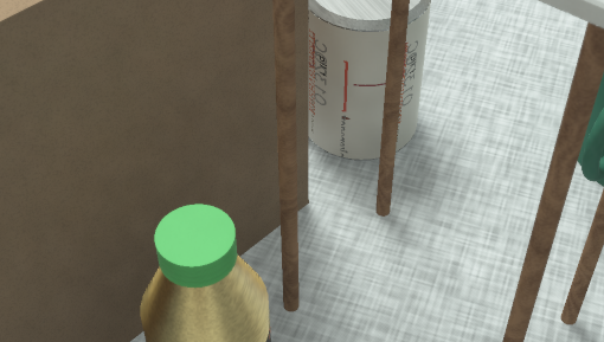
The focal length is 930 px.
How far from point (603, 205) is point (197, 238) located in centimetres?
19.5

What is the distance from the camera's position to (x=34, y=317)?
0.424 meters

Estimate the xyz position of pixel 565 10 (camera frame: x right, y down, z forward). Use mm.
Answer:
(75, -46, 262)

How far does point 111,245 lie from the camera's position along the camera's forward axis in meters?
0.437

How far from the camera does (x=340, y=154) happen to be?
1.885 ft

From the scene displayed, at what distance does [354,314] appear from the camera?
50.3cm

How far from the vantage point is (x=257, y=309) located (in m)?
0.374

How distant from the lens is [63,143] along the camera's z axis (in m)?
0.378

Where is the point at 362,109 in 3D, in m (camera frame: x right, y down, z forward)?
(0.036, -0.036, 0.543)

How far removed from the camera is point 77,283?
1.421ft

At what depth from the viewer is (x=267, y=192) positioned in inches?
20.26
